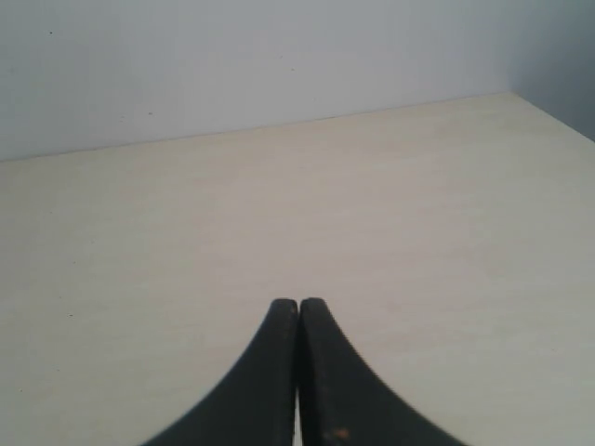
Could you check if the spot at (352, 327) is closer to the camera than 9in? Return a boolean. False
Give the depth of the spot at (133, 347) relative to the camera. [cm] About 33.3cm.
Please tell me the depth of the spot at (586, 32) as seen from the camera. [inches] About 25.1in.
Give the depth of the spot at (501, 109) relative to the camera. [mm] About 650mm.
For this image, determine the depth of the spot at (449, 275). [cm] About 37.4cm.
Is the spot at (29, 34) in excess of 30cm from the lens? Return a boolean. True
